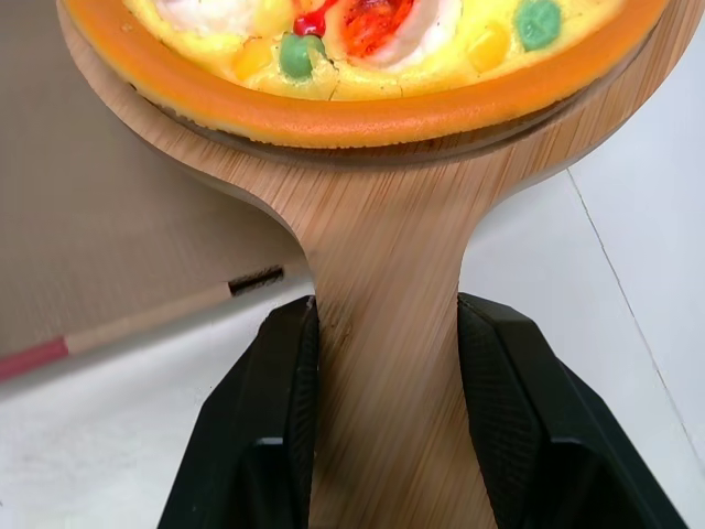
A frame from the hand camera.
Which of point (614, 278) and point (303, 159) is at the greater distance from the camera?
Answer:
point (614, 278)
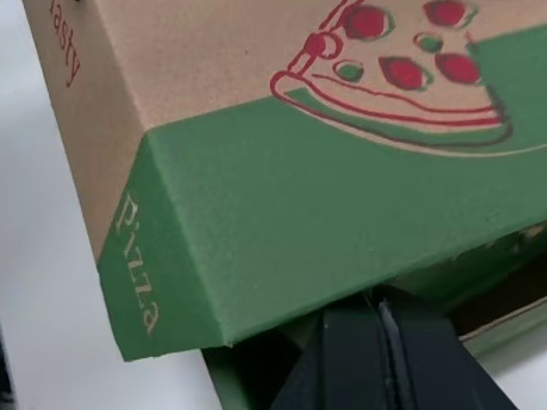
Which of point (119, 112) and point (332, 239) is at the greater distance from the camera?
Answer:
point (119, 112)
